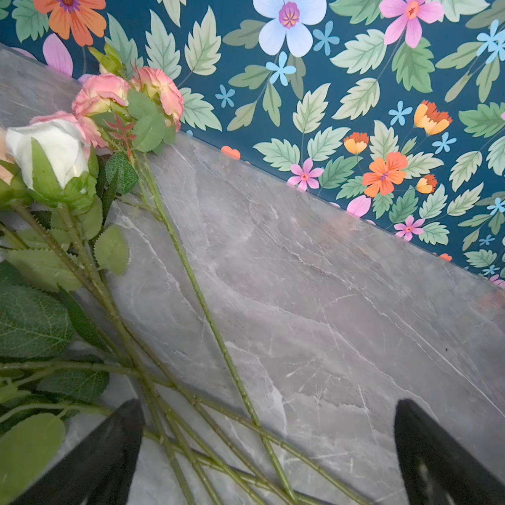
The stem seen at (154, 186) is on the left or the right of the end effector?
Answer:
Left, judging by the image.
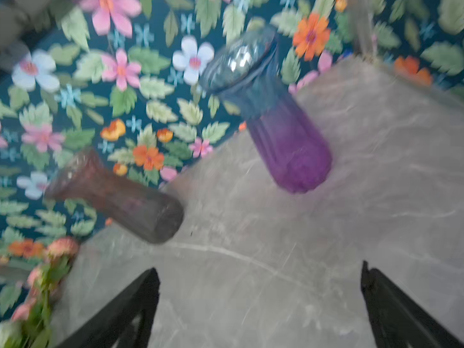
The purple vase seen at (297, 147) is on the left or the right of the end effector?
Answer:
Right, judging by the image.
